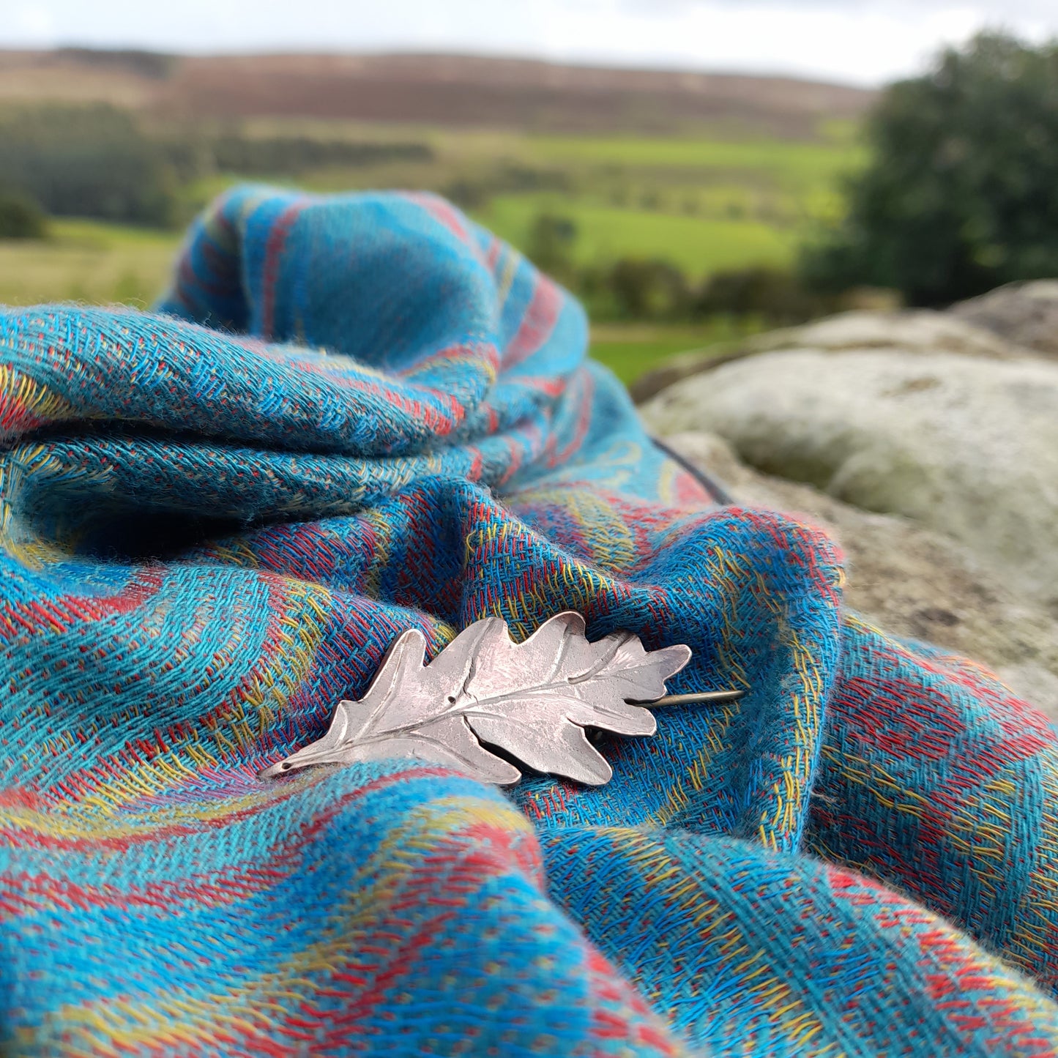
Prompt: Whats the length of the pointed pin tip at pixel (696, 698)
Response: 1.9 cm

Prompt: What's the minimum gripper opening that fits around the pointed pin tip at pixel (696, 698)?
Response: 0.2 cm

Prompt: Give your best guess for how wide the brooch pin is.
Response: 3.1 cm

Prompt: Estimate the distance that separates the pointed pin tip at pixel (696, 698) and the brooch pin at pixel (501, 701).
Response: 3.6 cm

Prompt: How long is the brooch pin in reality?
Response: 8.9 cm

Prompt: Distance of the pointed pin tip at pixel (696, 698) from the lens?
Response: 22.1 cm

Prompt: What's the range from the camera to the brooch pin?
Response: 21.8 cm

